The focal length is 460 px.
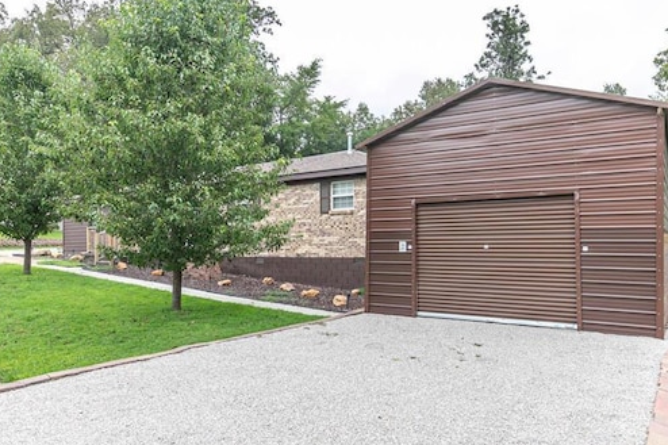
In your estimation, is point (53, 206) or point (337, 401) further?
point (53, 206)

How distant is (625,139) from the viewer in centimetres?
628

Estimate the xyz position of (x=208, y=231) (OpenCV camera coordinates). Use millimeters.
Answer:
(-1981, 140, 7572)

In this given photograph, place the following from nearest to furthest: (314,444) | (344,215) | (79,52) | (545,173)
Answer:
(314,444), (545,173), (79,52), (344,215)

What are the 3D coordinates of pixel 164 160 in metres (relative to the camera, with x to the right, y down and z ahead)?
(-2.66, -0.99, 7.48)

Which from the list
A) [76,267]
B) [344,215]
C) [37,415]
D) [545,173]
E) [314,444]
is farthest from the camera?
[76,267]

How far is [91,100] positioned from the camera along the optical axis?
7555 millimetres

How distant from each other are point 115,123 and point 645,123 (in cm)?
750

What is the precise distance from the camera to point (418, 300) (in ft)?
27.3

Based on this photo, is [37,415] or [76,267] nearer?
[37,415]

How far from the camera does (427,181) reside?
26.8ft

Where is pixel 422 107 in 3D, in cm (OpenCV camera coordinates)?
(815, -1055, 4146)

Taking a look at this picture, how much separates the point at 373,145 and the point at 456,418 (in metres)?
6.01

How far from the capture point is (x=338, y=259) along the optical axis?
1166cm

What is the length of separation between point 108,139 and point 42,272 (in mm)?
9014

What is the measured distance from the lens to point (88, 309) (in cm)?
886

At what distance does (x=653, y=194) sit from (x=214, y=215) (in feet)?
21.1

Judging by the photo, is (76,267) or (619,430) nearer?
(619,430)

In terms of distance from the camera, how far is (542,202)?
708cm

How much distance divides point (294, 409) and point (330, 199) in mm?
8310

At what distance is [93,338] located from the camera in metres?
6.75

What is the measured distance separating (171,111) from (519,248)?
5848mm

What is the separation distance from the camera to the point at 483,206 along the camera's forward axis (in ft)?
25.2
